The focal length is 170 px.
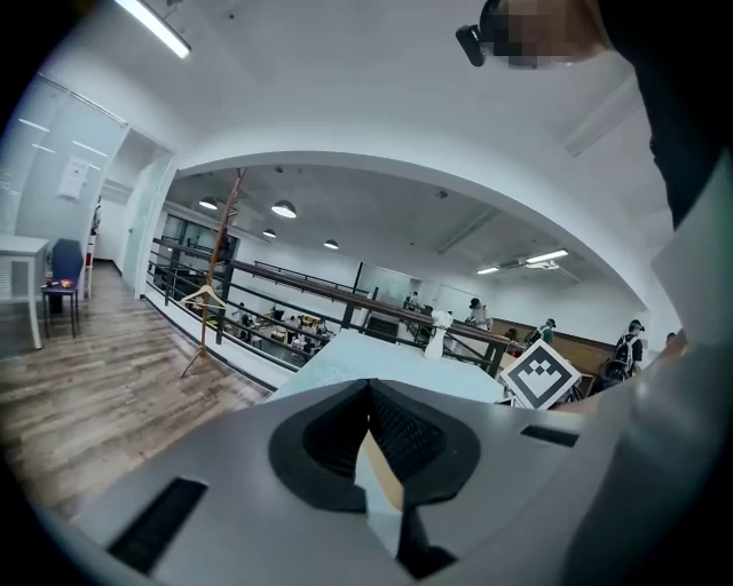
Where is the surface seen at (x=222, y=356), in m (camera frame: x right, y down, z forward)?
(-1.373, 0.589, 1.333)

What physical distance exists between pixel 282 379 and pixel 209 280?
40.61 inches

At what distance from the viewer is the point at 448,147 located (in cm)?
112.8

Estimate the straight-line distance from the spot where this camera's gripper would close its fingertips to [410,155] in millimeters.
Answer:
1652

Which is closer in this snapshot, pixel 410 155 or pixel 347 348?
pixel 347 348

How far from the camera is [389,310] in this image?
125.5 cm

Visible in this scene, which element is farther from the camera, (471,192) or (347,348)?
(471,192)

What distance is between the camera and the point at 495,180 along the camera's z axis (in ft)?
3.59

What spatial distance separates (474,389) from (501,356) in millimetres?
768

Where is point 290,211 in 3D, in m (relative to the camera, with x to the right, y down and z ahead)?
(-1.507, -1.690, 3.100)

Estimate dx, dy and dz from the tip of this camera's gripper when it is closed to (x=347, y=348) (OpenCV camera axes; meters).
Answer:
(-0.099, 0.213, 0.730)

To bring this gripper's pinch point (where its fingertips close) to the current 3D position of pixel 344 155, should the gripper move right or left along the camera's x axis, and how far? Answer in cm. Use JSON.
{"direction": "left", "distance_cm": 19.6}

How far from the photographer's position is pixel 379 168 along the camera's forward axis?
134.1 centimetres

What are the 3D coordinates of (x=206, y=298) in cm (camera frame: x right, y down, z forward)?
(-122.2, 2.1, 105.4)

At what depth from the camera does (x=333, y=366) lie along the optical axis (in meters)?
0.61

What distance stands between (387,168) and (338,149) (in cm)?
46.8

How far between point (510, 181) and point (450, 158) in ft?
1.87

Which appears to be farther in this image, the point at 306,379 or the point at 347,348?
the point at 347,348

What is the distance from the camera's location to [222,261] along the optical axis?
43.04 inches

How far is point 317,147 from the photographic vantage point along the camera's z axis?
1259mm

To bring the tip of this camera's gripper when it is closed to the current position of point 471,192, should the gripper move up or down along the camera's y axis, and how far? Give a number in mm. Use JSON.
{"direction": "up", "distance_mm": 957}

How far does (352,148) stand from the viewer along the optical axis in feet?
4.02

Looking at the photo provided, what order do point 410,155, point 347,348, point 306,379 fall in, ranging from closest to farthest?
point 306,379 < point 347,348 < point 410,155

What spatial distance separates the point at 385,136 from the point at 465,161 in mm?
719

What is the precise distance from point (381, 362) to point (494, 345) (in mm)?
1055

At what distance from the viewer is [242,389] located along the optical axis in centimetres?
112.9

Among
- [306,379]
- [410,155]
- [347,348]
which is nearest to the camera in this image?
[306,379]
